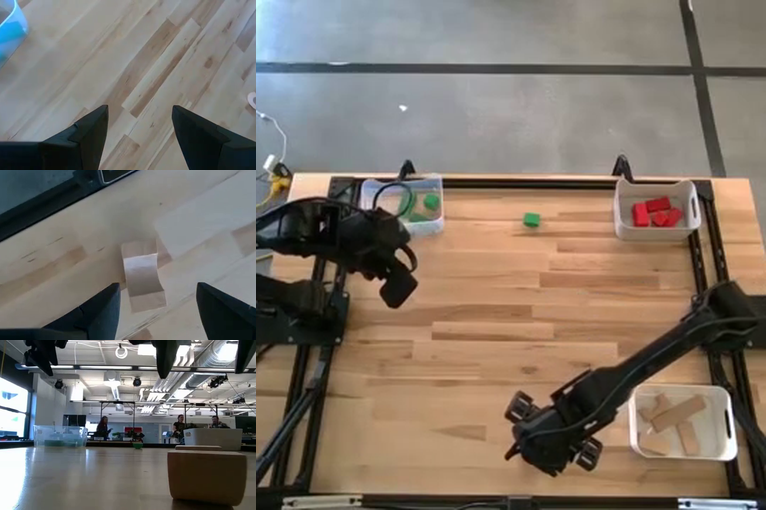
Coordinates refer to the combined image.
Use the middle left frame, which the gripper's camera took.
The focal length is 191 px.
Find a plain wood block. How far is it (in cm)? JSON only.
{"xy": [143, 273], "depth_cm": 16.9}
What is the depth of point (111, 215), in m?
0.185
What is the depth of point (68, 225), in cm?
17.9
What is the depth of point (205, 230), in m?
0.198
